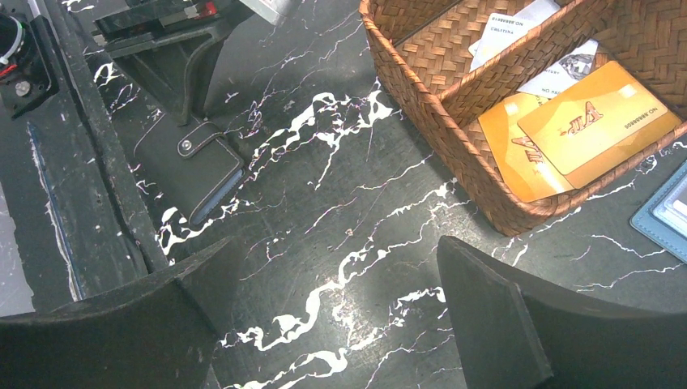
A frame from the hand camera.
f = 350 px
Should a hand pushing the orange-gold credit card located at x=607, y=105 toward the gripper rest on its right side, camera's view? Answer in JSON.
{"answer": "yes"}
Is the pixel column number of the black-rimmed blue-sleeved card holder located at x=659, y=219 higher than that of the image's centre column? Answer in JSON.
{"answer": "yes"}
